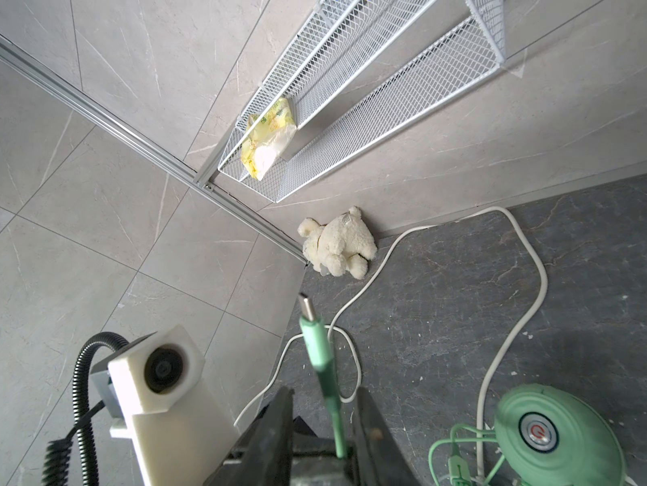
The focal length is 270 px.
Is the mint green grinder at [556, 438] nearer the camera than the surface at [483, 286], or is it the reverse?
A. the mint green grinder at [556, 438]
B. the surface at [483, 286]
A

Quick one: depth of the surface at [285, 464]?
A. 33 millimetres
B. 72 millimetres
B

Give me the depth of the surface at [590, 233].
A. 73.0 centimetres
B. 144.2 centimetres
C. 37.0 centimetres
C

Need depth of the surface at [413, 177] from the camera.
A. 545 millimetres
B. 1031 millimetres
A

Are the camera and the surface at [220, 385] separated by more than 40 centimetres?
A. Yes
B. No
A

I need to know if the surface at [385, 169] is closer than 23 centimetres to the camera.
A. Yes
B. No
B

